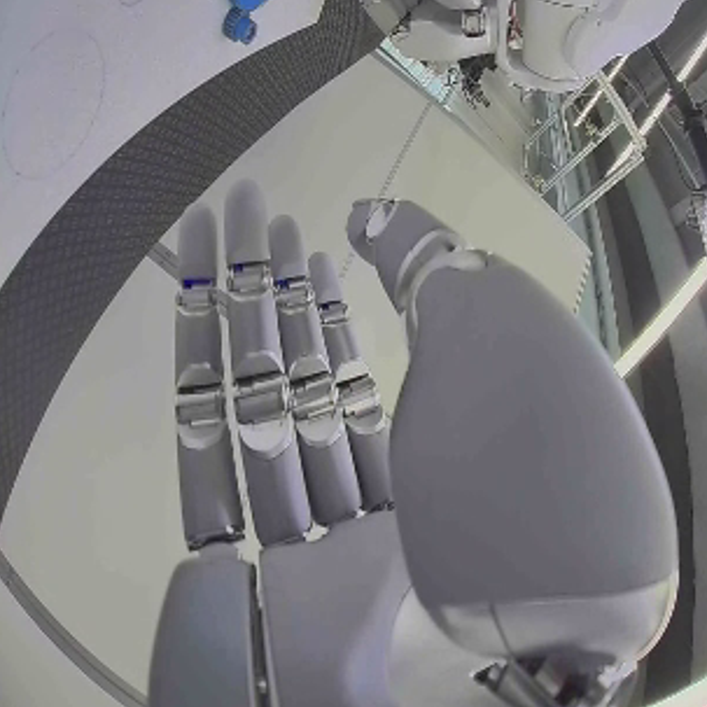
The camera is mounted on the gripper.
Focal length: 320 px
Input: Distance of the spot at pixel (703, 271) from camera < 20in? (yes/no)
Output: No.
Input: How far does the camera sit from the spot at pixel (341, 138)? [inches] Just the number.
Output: 44.5
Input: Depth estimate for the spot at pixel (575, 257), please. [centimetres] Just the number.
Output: 126.1
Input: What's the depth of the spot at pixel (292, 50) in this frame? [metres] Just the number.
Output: 0.307
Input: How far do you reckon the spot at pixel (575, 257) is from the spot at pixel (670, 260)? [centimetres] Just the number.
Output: 140.3
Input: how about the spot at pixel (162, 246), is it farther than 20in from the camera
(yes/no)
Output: Yes.
